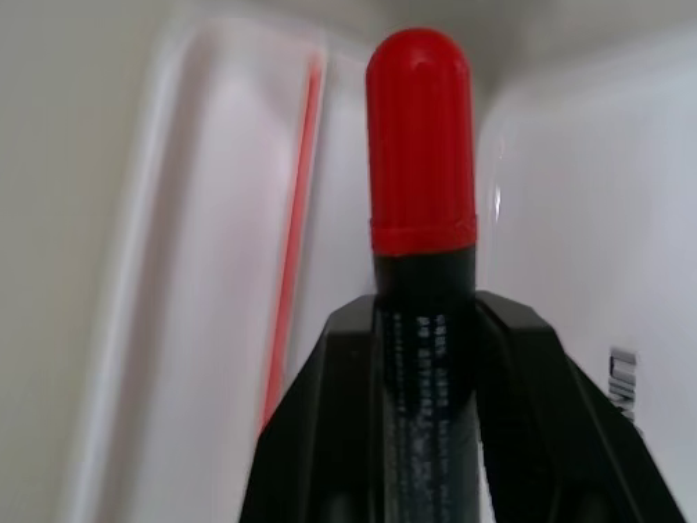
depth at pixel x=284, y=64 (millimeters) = 156
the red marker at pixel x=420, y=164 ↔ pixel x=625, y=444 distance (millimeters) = 47
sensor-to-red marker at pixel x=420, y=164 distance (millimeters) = 84
